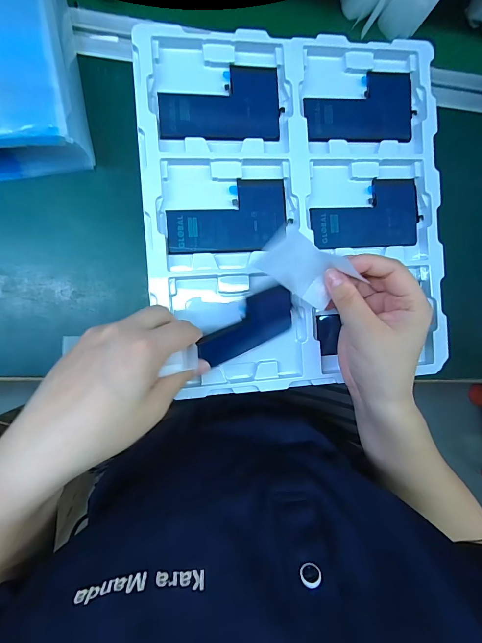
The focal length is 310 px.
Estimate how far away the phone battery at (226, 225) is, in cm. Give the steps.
Endpoints: (166, 219), (286, 215)
Physical span ≈ 10.9 cm
Span in the image = √((286 − 166)² + (219 − 215)²) = 120 px
Depth = focal length × physical span / span in the image = 310 × 10.9 / 120 = 28.2 cm
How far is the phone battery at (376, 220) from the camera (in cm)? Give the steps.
Endpoints: (310, 217), (418, 211)
Physical span ≈ 10.5 cm
Span in the image = √((418 − 310)² + (217 − 211)²) = 108 px
Depth = focal length × physical span / span in the image = 310 × 10.5 / 108 = 30.1 cm
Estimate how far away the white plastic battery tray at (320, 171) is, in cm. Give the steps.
Endpoints: (261, 30), (261, 390)
Physical span ≈ 34.2 cm
Span in the image = 390 − 30 = 360 px
Depth = focal length × physical span / span in the image = 310 × 34.2 / 360 = 29.4 cm
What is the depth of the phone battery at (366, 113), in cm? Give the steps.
Endpoints: (303, 111), (413, 111)
Physical span ≈ 10.6 cm
Span in the image = 413 − 303 = 110 px
Depth = focal length × physical span / span in the image = 310 × 10.6 / 110 = 29.9 cm
